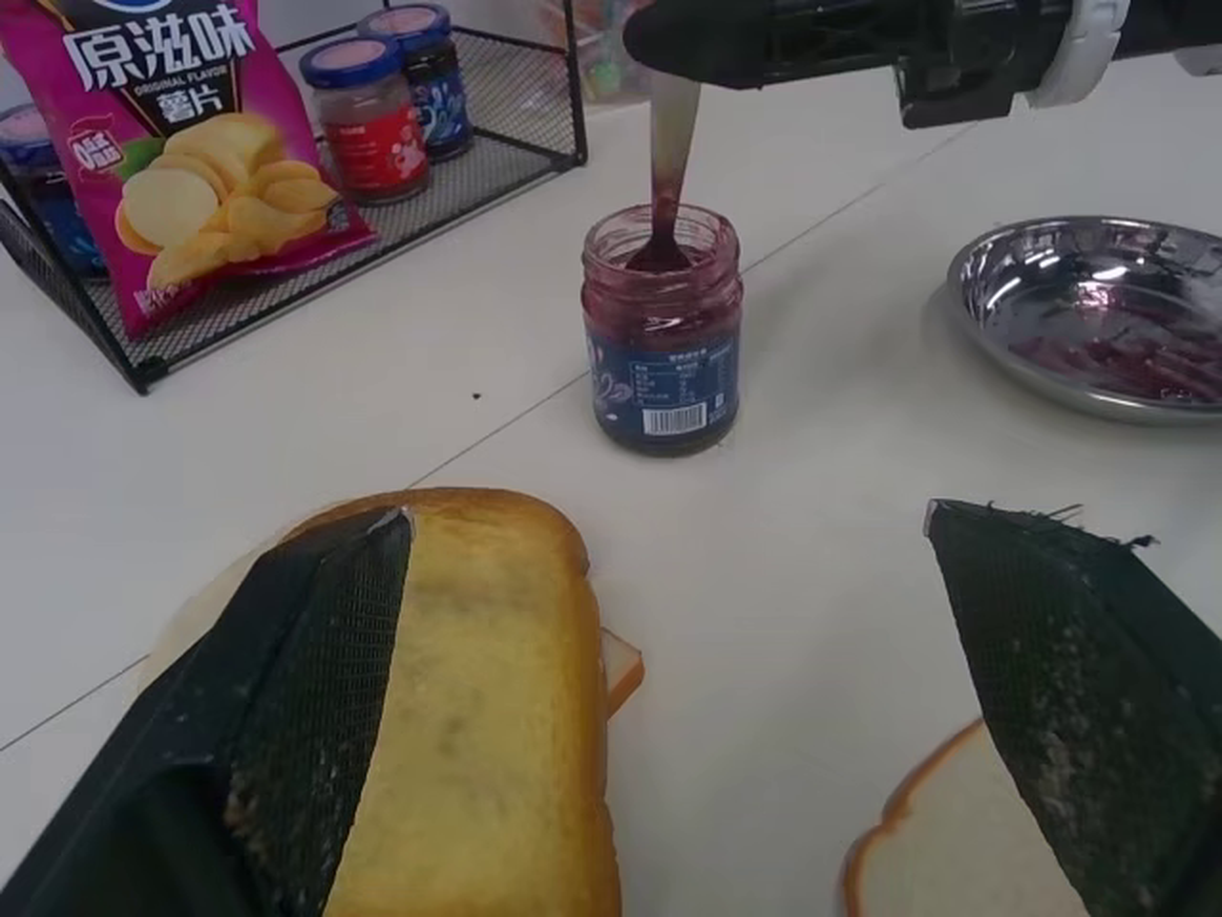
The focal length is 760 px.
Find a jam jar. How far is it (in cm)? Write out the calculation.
Position in the image: (663, 329)
Edges: (585, 330), (739, 330)
Size in the image = 739 - 585 = 154 px
Actual size ~ 5.3 cm
Depth = focal length * actual size / size in the image = 760 * 5.3 / 154 = 26.2 cm
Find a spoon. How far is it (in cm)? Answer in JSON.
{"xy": [667, 172], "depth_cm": 24.8}
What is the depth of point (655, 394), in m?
0.264
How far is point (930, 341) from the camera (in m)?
0.324
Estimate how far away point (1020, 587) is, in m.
0.082
